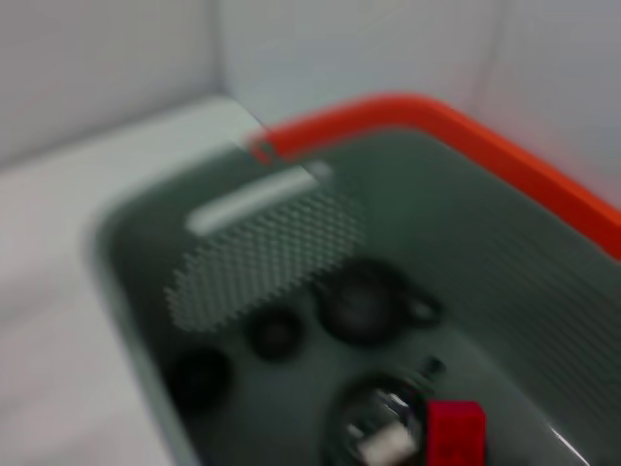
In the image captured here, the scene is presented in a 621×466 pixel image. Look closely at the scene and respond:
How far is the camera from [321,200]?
456 millimetres

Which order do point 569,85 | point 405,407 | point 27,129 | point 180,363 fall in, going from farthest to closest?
point 27,129, point 180,363, point 405,407, point 569,85

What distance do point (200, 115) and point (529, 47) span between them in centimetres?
46.3

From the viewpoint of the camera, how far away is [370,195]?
1.571ft

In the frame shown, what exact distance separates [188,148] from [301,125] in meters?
0.317

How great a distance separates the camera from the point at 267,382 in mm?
469

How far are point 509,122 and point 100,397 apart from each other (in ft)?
1.208

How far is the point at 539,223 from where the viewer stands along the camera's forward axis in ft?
1.241

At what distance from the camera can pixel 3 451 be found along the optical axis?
0.436 m

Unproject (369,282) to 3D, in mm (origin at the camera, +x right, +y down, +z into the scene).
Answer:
(42, 37, 471)

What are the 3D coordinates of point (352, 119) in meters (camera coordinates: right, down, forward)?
(0.026, -0.083, 0.421)

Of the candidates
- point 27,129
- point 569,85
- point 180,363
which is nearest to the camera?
point 569,85

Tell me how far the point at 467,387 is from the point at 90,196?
0.427 meters

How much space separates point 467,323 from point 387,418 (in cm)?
13.1

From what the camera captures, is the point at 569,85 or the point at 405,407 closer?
the point at 569,85

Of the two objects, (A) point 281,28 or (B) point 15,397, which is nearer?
(B) point 15,397

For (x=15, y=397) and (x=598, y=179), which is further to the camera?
(x=15, y=397)

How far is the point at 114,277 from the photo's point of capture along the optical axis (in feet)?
1.088

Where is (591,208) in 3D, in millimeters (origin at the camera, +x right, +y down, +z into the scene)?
(160, -16, 345)

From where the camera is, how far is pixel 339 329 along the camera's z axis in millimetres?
476

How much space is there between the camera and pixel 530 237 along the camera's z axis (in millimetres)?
391

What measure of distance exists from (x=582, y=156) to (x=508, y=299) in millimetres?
125

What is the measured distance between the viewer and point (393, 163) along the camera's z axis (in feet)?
1.491
